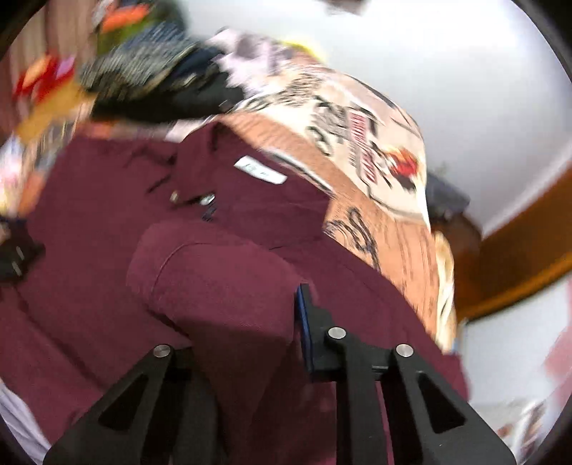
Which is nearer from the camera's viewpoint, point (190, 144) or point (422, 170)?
point (190, 144)

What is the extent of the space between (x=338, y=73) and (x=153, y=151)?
0.585 m

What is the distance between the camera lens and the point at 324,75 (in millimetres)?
501

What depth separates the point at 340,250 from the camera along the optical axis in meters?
0.249

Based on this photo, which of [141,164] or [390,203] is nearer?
[141,164]

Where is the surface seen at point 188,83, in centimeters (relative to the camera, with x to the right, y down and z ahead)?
(-13.4, -22.7, 25.1)

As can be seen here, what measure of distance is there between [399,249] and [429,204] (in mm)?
1200

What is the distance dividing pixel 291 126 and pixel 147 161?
22.8cm

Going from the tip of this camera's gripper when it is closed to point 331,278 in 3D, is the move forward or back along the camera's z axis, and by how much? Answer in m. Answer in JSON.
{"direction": "forward", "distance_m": 0.091}

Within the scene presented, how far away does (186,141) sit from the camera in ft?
0.746

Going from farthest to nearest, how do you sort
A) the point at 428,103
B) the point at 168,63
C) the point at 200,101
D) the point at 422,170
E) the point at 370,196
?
the point at 428,103, the point at 422,170, the point at 370,196, the point at 200,101, the point at 168,63

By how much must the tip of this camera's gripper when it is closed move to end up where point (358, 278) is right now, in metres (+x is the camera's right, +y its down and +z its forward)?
(0.084, 0.008, 0.092)

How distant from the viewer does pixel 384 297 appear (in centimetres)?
20.5

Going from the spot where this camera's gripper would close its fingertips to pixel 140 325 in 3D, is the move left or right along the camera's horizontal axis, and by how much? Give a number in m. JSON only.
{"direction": "left", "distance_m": 0.109}

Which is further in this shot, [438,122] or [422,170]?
[438,122]

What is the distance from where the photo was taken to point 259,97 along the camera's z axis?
39.7cm

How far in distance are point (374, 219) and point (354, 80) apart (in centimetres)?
49.5

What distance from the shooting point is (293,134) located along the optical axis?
32.3 centimetres

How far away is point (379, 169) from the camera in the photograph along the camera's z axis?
44.0 centimetres

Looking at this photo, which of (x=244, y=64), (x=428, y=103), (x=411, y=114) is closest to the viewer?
(x=244, y=64)

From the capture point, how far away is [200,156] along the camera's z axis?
226 mm

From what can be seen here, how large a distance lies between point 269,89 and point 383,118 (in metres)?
0.344

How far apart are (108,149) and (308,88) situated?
489 mm

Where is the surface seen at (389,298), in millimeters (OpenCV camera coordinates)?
(116, 66, 205)

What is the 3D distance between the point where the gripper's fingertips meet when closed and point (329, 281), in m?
0.102

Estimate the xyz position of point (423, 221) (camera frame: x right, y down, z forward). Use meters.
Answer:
(0.286, -0.029, 0.368)

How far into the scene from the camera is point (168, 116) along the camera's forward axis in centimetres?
28.2
